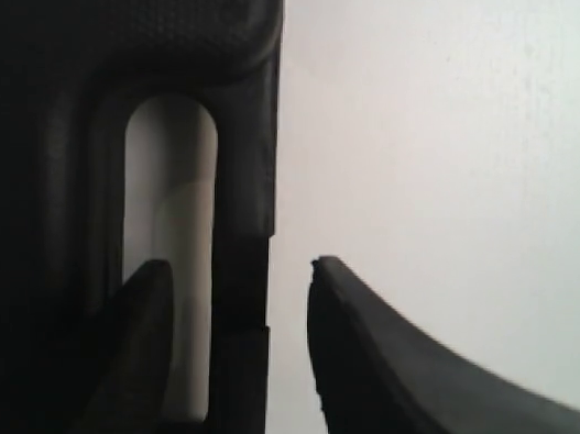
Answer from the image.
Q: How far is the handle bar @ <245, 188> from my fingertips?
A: 3.3 cm
